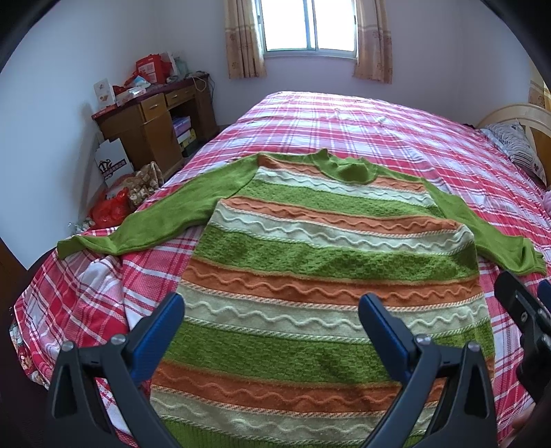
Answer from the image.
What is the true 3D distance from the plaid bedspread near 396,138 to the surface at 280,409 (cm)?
71.5 cm
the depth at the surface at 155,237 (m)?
0.289 m
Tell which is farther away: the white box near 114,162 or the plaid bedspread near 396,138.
the white box
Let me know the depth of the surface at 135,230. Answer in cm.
30.9 cm
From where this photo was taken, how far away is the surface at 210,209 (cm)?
30.0 cm
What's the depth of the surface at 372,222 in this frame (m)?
0.286 m
